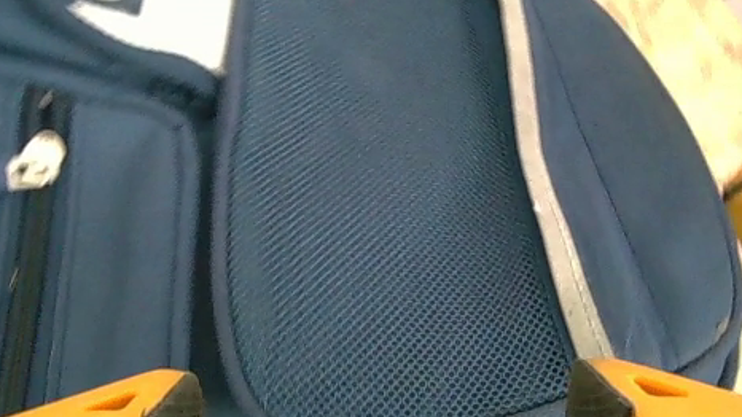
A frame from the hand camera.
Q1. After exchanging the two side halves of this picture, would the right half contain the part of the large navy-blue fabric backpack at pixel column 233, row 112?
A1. yes

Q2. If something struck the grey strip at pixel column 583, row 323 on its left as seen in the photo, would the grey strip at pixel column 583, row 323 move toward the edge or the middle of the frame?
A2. the edge

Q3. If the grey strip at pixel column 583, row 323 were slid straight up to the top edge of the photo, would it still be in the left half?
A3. no

